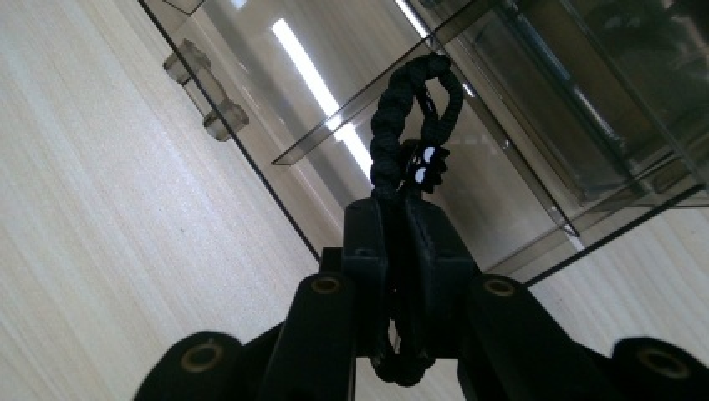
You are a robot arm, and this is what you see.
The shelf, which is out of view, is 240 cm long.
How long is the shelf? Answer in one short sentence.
The shelf is 240 cm long.
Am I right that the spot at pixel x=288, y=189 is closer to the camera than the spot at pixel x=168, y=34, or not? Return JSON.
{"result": false}
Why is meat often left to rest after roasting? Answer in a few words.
So it keeps its juices
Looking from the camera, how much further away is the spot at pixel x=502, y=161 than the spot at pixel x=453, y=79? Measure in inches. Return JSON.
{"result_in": 2.2}
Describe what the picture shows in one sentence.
A black gripper holds a dark braided cord with a small black charm above a clear, tinted plastic container on a pale wood-grain surface.
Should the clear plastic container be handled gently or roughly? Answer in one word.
Gently
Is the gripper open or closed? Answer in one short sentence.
The gripper is nearly closed, with its jaws pinched around an item.
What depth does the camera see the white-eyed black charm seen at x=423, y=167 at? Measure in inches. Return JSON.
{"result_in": 3.7}
